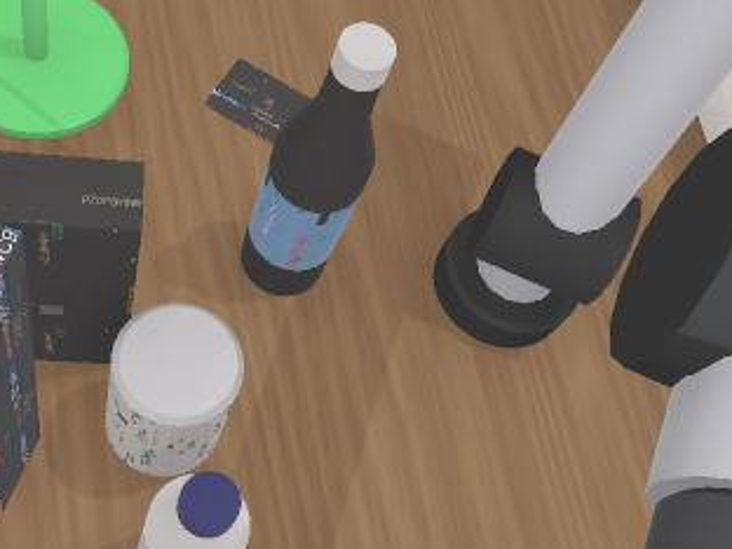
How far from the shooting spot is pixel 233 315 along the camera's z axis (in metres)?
0.695

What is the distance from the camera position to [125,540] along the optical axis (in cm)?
60.7

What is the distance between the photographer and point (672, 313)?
11.55 inches

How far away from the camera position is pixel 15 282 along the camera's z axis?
0.412m
